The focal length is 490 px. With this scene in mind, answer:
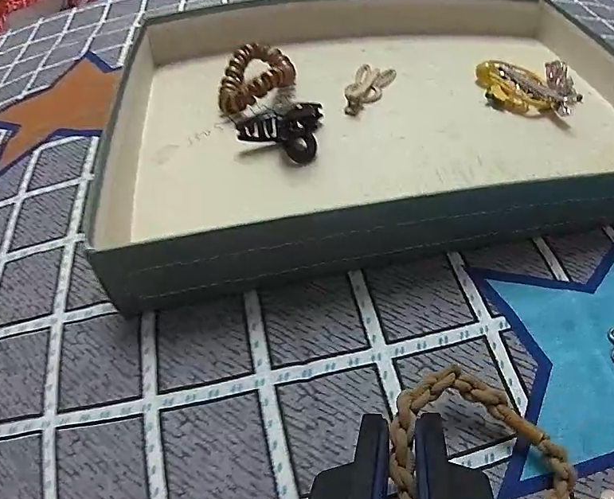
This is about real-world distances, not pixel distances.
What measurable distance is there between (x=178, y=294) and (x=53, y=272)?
6.8cm

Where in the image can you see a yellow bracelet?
(514,85)

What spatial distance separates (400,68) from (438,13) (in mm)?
76

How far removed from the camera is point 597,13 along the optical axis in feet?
1.309

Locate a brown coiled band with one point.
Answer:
(255, 77)

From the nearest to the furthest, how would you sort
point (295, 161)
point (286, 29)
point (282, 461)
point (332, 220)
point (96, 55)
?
point (282, 461) < point (332, 220) < point (295, 161) < point (286, 29) < point (96, 55)

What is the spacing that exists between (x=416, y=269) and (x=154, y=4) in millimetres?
385

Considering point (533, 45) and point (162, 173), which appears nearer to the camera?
point (162, 173)

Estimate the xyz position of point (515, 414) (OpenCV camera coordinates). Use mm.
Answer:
(61, 49, 131)

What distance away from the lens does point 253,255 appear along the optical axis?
0.533 ft

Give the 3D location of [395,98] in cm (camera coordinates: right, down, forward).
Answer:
(4.6, -8.3, 25.7)

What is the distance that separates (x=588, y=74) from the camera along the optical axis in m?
0.282

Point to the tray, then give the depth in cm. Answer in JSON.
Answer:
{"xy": [398, 252], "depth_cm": 17.7}

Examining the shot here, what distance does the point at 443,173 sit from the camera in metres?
0.212

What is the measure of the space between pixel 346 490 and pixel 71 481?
0.100m

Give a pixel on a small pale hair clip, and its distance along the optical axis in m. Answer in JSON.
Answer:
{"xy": [366, 87], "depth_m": 0.258}

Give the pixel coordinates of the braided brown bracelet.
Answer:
[478, 411]

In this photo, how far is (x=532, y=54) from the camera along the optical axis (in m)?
0.309

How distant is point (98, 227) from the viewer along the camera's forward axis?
16.3 cm

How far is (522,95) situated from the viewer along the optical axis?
0.246m

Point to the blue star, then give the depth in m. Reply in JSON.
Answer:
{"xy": [613, 387], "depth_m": 0.141}

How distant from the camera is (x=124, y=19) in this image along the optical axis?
1.286ft

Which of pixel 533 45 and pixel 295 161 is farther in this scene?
pixel 533 45
